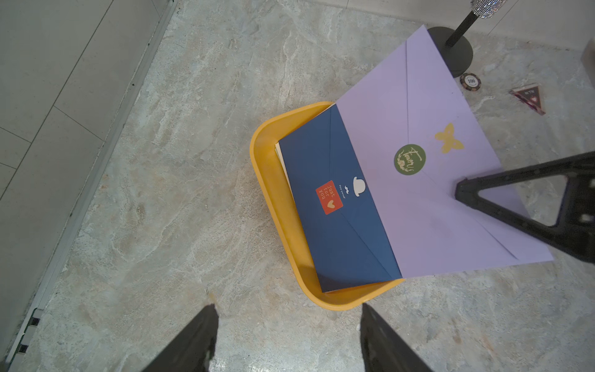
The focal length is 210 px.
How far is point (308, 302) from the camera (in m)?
0.285
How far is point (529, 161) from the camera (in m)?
0.366
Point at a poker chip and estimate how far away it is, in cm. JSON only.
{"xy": [470, 81], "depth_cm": 40.7}
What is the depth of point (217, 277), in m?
0.287
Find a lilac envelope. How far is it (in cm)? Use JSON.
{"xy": [419, 154], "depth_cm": 22.1}
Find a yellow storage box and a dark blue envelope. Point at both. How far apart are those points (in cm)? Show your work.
Yellow storage box: at (273, 206), depth ≈ 27.3 cm
Dark blue envelope: at (332, 225), depth ≈ 29.0 cm
Gap across the image ≈ 8.5 cm
Depth gap = 29.0 − 27.3 = 1.7 cm
Distance = √(gap across the image² + depth gap²) = √(8.5² + 1.7²) = 8.7 cm
